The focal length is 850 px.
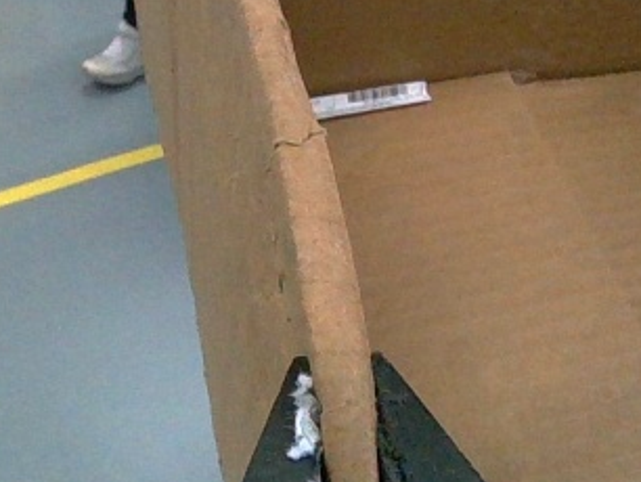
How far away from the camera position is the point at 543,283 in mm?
322

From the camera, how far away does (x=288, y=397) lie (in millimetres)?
86

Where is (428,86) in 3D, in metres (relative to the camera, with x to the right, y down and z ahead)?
(0.046, -0.067, 0.368)

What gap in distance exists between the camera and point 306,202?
9.3 cm

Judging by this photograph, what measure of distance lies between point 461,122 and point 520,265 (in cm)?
7.1

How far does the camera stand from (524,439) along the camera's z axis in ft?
0.941

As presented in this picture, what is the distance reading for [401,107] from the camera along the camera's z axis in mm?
361

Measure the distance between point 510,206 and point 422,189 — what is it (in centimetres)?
3.5

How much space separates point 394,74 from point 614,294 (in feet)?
0.409

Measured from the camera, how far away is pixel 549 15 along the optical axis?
0.349m

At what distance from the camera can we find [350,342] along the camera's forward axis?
86mm

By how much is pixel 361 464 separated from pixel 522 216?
269 millimetres

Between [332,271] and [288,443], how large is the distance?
0.74 inches

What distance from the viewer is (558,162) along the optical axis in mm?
358

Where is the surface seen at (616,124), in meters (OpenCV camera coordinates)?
(0.129, -0.051, 0.375)

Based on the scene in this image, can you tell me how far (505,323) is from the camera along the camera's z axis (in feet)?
1.018

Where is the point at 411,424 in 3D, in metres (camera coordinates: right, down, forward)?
(0.009, 0.017, 0.083)
